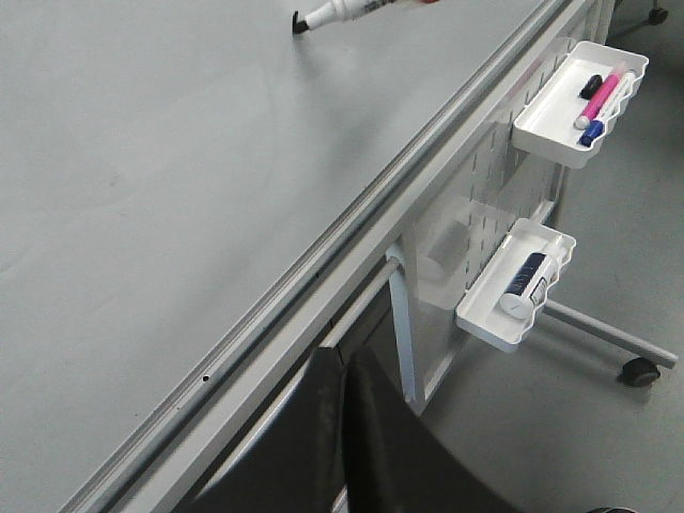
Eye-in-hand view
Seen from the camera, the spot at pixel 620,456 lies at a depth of 94.0 cm.
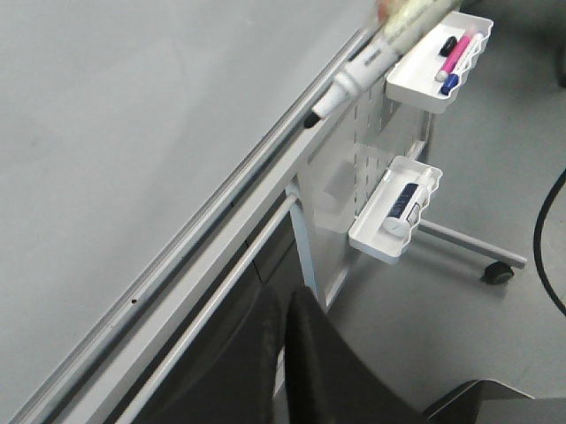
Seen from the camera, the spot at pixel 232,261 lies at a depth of 37.9 cm.
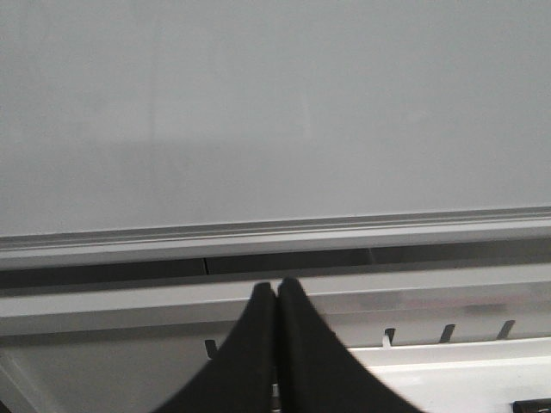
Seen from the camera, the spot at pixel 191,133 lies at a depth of 25.0 cm.
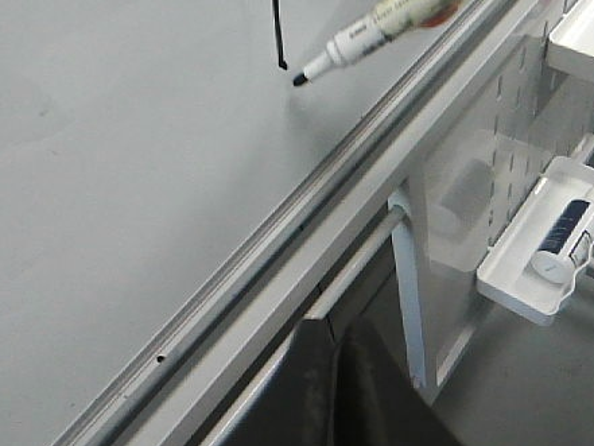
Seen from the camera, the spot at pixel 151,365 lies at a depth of 28.0 cm.
